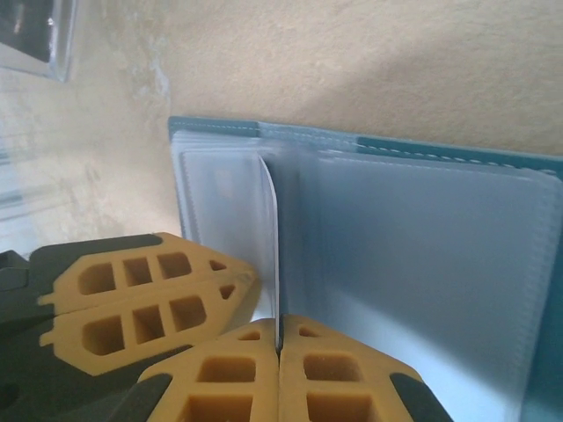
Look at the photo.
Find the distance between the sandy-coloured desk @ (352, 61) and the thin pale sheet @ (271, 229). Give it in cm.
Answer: roughly 6.2 centimeters
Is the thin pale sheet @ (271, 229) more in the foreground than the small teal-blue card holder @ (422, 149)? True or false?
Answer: false
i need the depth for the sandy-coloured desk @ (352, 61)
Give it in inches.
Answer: roughly 3.6 inches
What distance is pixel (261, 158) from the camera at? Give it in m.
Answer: roughly 0.120 meters
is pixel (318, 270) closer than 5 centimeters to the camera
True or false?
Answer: false
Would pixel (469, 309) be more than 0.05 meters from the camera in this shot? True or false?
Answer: true
